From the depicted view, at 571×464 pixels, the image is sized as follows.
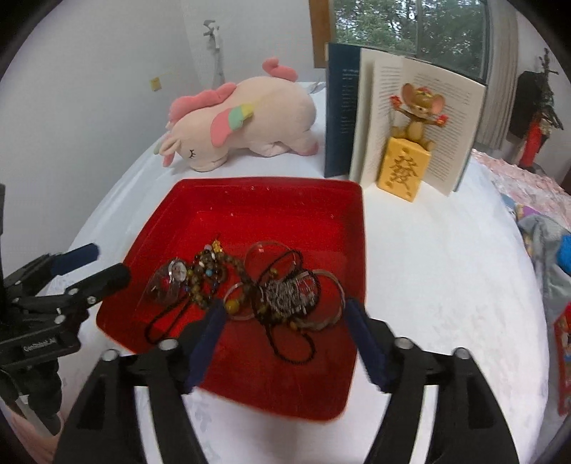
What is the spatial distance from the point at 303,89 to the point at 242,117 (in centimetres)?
12.7

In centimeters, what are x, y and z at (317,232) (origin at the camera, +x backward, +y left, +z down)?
(-27.8, -4.1, -1.4)

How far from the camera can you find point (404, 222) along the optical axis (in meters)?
0.274

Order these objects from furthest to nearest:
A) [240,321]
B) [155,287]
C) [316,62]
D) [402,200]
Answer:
[316,62], [402,200], [155,287], [240,321]

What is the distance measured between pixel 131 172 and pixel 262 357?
2.008 feet

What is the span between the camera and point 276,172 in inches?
14.59

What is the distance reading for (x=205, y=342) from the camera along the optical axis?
8.3 cm

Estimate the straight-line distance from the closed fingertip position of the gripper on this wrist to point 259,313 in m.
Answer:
0.097

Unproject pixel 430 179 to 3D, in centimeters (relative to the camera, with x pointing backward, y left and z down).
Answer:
(-31.0, -25.4, -11.2)

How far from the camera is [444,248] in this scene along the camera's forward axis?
23.7 cm

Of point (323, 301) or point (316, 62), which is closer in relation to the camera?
point (323, 301)

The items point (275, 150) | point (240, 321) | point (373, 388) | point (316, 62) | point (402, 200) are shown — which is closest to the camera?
point (373, 388)

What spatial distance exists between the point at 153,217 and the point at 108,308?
12.8 centimetres

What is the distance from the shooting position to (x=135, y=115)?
0.937 meters

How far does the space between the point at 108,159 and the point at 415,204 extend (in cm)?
137.6

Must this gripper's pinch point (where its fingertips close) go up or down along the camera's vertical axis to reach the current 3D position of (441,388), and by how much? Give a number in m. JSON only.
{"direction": "down", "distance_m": 0.019}

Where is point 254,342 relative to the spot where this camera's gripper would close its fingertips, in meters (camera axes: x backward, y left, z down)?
(-0.074, 0.031, 0.062)

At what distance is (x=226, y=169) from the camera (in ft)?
1.310

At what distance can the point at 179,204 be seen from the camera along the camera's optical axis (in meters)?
0.289

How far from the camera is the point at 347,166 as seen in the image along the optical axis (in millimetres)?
333

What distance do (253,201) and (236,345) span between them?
18.3 centimetres

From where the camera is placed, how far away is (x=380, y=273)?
9.14 inches

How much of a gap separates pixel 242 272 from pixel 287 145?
0.275 meters

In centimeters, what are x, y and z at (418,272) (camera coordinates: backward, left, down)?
(-22.4, -15.8, 3.4)

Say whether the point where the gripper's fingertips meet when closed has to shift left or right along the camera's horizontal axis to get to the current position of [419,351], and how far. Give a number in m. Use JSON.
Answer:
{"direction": "right", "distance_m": 0.051}

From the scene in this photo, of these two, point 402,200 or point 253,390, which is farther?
point 402,200
